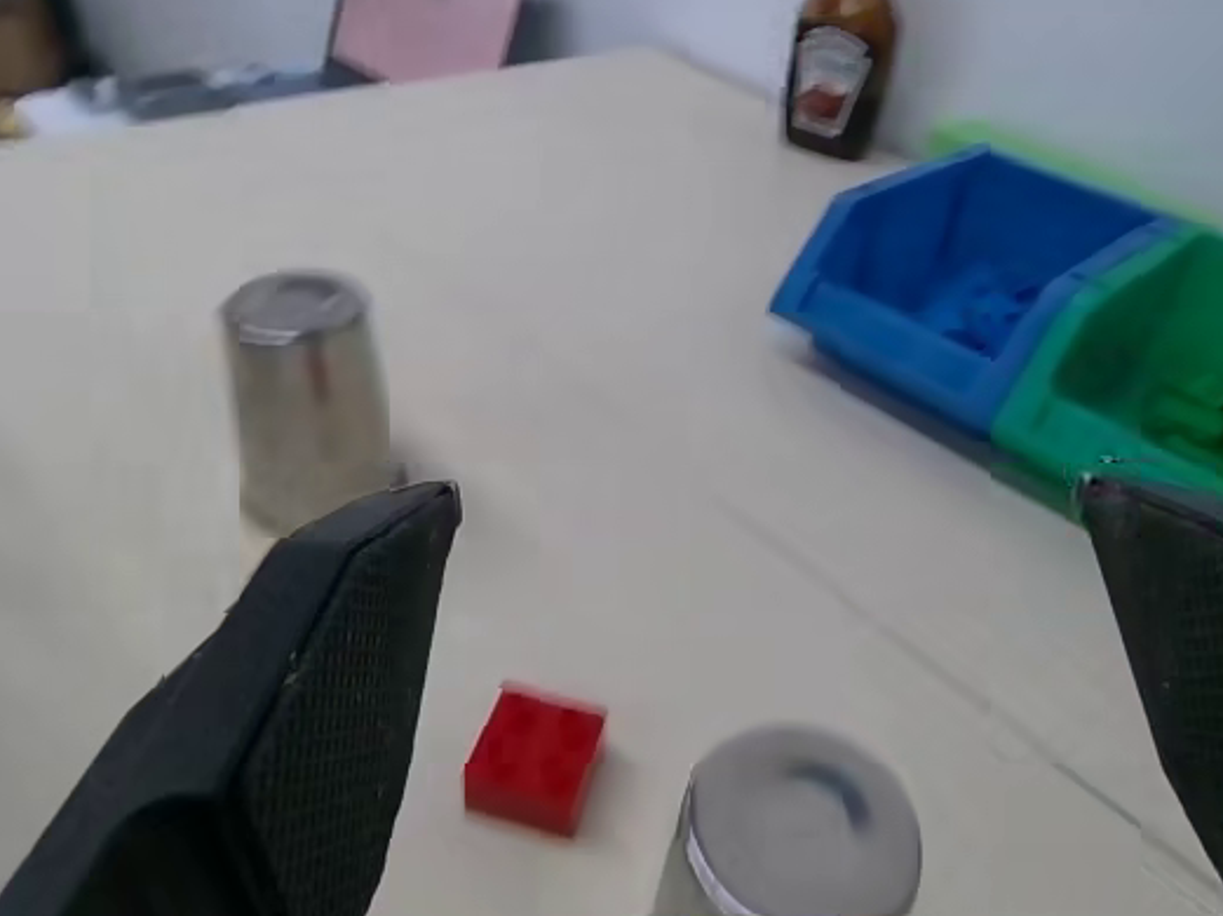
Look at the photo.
Measured from the camera, the block near column 536, row 752 is 254 mm away.
The block near column 536, row 752 is roughly 32 mm across.
